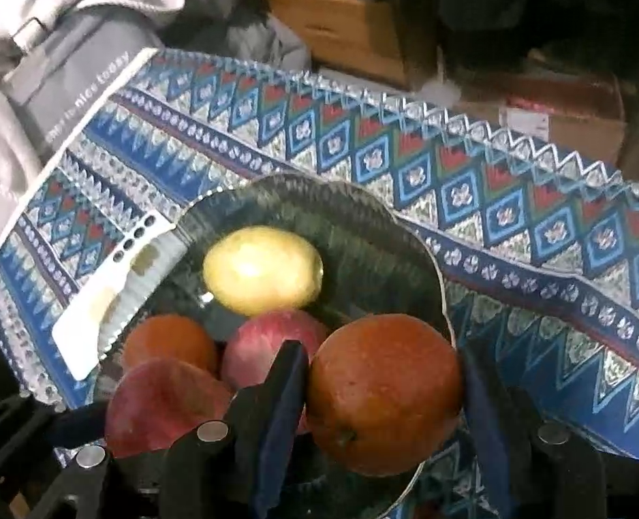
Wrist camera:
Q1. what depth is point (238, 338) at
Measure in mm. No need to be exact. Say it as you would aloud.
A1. two hundred twenty-four millimetres

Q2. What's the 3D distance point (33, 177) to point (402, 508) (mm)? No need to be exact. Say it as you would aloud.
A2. five hundred forty millimetres

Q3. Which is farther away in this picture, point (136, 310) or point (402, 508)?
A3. point (136, 310)

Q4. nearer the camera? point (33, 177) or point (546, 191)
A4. point (546, 191)

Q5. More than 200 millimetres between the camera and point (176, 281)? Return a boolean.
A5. true

